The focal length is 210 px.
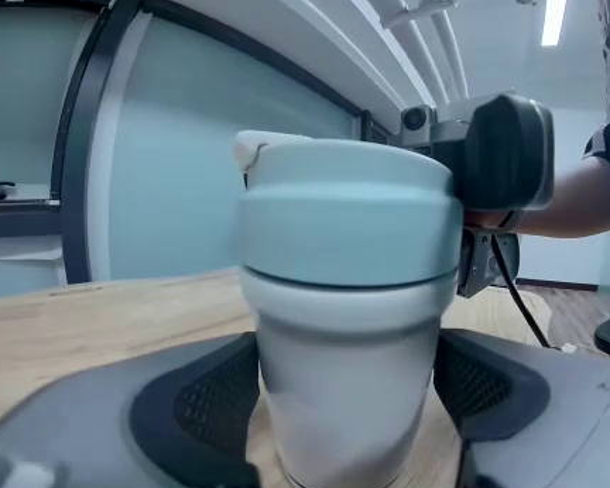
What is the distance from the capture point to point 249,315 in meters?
0.335

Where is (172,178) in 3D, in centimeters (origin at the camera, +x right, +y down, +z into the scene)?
(-54.0, -25.5, 79.6)

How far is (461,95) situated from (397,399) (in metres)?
2.189

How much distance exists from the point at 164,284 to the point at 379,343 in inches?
21.27

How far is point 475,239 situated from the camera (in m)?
0.114

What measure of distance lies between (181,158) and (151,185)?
0.160m

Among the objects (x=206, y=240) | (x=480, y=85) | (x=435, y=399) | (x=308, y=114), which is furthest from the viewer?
(x=480, y=85)

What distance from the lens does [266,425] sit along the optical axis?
13.9 cm

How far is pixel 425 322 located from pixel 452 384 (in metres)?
0.036

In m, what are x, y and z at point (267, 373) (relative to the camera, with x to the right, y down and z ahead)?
(-0.016, 0.051, 0.078)

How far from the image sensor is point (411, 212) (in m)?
0.047

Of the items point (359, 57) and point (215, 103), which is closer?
point (215, 103)

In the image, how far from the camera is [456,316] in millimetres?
289

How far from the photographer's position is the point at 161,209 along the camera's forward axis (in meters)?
0.784

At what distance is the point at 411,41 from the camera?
2.801ft

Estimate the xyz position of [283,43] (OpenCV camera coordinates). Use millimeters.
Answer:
(-156, -1020, 843)

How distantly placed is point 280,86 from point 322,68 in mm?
280

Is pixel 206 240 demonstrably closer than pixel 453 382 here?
No

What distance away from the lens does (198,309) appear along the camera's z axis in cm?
34.8

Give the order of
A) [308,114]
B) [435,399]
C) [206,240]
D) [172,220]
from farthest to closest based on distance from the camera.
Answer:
[308,114] > [206,240] > [172,220] > [435,399]

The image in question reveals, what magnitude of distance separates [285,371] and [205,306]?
345mm

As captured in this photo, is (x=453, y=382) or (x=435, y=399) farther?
(x=435, y=399)

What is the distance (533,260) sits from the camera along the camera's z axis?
1741 mm
